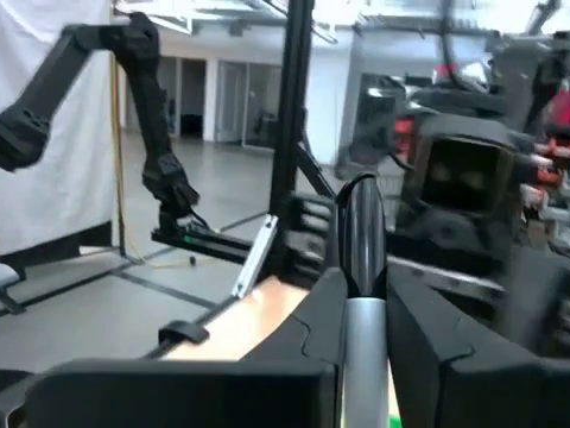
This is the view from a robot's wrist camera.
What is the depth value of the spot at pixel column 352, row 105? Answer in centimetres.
439.3 cm
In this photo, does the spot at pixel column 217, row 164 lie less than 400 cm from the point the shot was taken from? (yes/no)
No
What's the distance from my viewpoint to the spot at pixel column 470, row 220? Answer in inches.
7.9 in
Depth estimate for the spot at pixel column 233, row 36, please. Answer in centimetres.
479.0 cm
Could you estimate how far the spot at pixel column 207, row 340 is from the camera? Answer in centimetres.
49.3 cm
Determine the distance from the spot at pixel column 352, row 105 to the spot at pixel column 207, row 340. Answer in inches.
166.9 in
